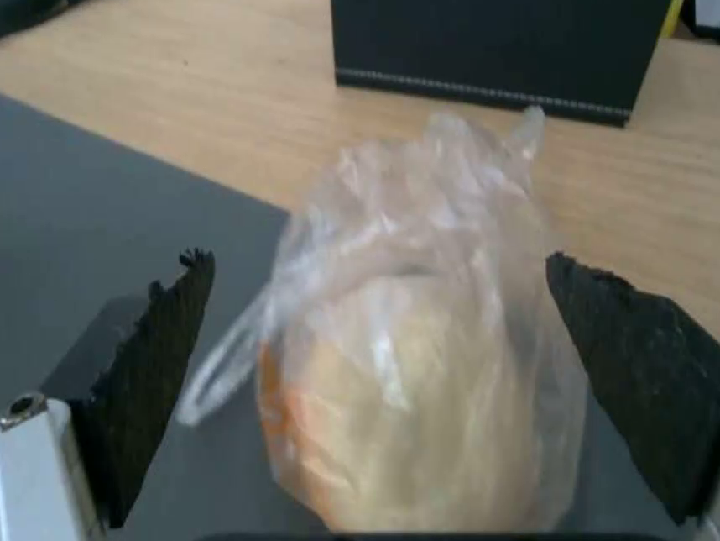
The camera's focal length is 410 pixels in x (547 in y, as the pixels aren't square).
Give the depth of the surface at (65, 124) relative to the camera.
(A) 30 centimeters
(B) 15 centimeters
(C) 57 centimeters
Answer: (A)
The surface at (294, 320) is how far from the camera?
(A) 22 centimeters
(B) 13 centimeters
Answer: (B)
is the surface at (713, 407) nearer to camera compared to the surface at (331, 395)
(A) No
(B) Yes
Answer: (B)
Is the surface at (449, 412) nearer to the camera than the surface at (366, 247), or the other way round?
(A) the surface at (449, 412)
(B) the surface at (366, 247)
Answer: (A)
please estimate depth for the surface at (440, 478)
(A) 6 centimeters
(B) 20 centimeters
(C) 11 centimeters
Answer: (C)
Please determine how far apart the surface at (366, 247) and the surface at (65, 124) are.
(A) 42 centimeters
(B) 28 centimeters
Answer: (B)
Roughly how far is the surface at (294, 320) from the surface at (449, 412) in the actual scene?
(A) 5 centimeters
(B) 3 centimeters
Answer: (A)
